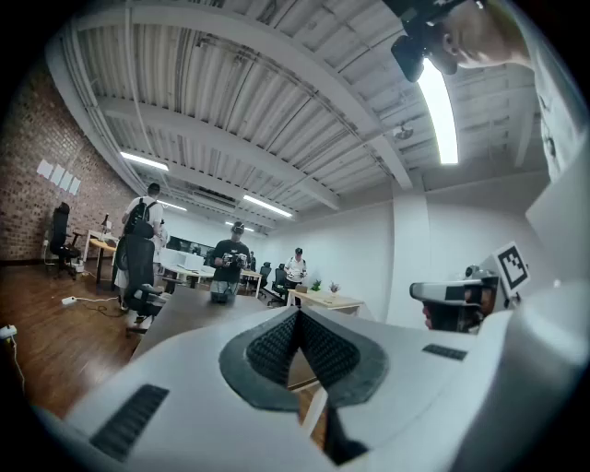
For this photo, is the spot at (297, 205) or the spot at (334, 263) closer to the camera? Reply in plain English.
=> The spot at (334, 263), it seems.
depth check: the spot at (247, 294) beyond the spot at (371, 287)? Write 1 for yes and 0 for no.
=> 1
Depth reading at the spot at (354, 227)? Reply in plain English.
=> Approximately 9.2 feet.
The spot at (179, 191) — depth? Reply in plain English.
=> Somewhere near 11.4 feet.
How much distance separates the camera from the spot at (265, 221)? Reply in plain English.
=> About 18.4 feet.
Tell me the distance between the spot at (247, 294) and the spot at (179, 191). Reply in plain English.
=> Roughly 13.2 feet in a straight line.
